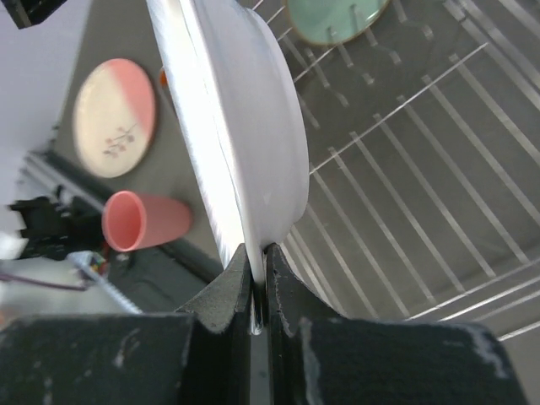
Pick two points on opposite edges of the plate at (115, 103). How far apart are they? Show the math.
True size ≈ 20.8 cm
Edges: (114, 59), (114, 176)
Size in pixels = 176 - 59 = 117 px
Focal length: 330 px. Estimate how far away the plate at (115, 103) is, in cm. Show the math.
Distance from the camera = focal length * true size / size in pixels = 330 * 20.8 / 117 = 58.7 cm
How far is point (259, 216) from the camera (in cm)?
12.1
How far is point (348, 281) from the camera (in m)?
0.40
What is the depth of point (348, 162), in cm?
39.6
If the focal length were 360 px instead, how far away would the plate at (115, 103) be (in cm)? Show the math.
Distance from the camera = focal length * true size / size in pixels = 360 * 20.8 / 117 = 64.0 cm
